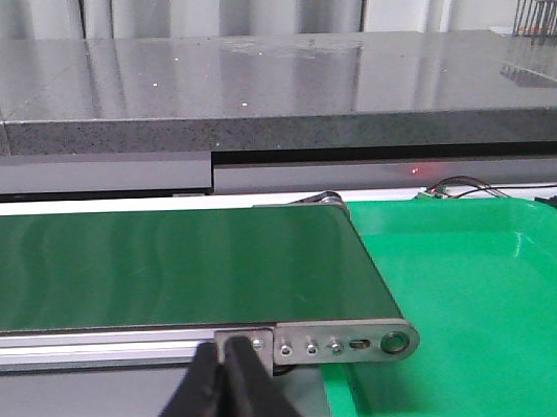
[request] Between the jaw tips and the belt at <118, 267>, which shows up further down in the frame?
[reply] The jaw tips are further down in the frame.
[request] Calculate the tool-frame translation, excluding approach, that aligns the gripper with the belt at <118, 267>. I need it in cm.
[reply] Move the gripper 7.2 cm left and 6.8 cm down.
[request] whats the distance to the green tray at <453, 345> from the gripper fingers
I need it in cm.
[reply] Close to 30.2 cm.
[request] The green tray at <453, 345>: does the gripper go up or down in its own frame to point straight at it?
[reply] Shift down.
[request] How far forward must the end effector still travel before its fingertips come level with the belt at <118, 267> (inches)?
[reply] Still 8.6 in.
